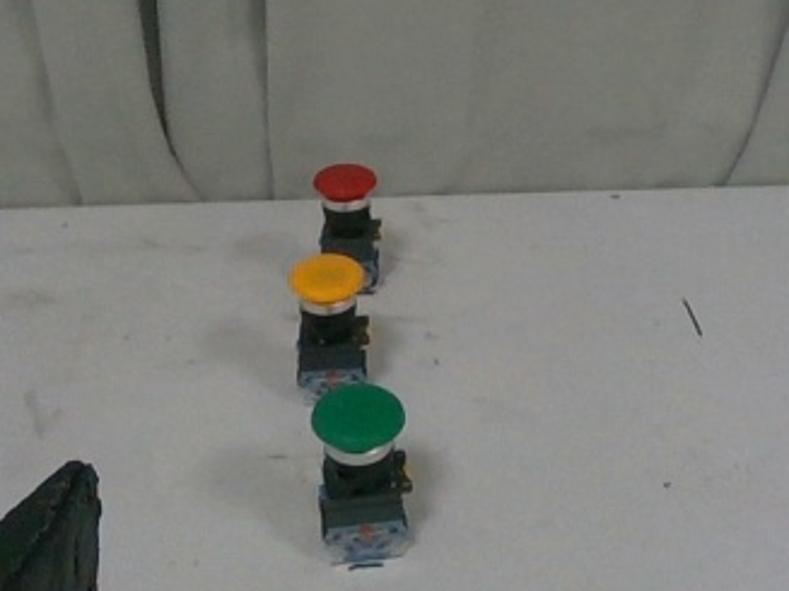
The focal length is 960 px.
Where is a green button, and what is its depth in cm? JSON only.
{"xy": [355, 418], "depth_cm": 39.3}
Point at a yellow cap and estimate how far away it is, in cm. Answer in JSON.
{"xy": [322, 281], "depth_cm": 48.3}
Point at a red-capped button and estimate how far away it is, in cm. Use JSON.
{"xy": [343, 184], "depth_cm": 57.3}
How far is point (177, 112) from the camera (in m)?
0.663
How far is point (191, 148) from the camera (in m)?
0.685
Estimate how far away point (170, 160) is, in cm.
68.9
